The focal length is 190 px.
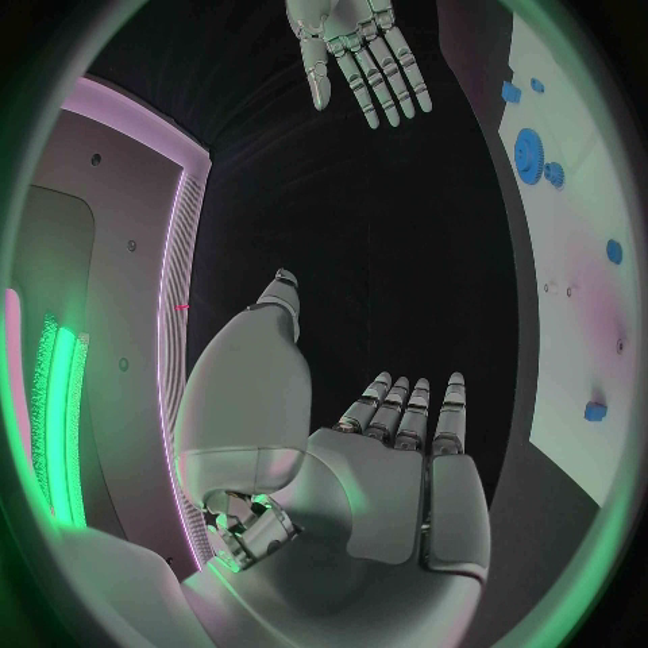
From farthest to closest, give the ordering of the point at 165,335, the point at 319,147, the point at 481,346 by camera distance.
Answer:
the point at 165,335, the point at 319,147, the point at 481,346

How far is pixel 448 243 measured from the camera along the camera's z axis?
51.6 cm

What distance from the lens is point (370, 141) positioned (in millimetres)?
641

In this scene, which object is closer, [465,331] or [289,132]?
[465,331]

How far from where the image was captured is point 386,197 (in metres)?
0.607

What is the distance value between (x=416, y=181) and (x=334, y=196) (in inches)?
13.07

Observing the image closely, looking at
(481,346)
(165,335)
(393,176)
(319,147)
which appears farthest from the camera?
(165,335)

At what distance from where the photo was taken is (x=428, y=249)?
0.544 metres

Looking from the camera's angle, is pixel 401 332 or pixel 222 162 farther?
pixel 222 162

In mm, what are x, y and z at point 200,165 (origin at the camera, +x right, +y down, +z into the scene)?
(-970, -986, 1014)

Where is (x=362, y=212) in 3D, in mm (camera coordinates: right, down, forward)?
(136, -341, 643)

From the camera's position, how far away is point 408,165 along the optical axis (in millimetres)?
575

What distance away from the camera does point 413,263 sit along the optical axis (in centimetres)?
56.3

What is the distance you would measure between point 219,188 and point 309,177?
2.504 ft

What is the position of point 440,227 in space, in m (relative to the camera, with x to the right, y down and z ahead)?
(0.391, -0.268, 0.527)

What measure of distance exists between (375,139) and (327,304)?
2.050 feet

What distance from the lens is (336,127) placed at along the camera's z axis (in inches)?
28.03

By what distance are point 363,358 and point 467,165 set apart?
72.6cm

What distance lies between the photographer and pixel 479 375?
45.4cm

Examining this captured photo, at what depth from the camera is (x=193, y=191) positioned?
3.295 ft

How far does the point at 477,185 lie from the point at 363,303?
0.573m

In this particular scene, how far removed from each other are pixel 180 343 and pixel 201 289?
1.121ft
